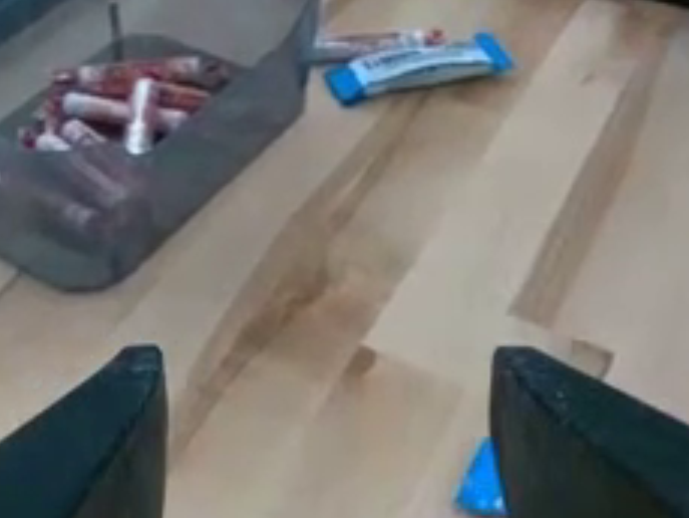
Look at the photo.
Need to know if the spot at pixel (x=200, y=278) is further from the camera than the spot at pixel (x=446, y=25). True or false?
False
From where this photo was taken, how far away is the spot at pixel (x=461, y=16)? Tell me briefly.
Roughly 56.7 cm.
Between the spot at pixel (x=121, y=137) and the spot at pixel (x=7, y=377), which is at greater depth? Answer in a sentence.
The spot at pixel (x=121, y=137) is further away.
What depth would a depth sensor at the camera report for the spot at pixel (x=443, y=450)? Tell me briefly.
Maybe 35.3 cm.
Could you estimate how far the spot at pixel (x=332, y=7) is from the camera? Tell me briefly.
About 56.8 cm from the camera.
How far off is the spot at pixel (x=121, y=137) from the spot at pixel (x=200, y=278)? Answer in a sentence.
It comes to 9.4 cm.
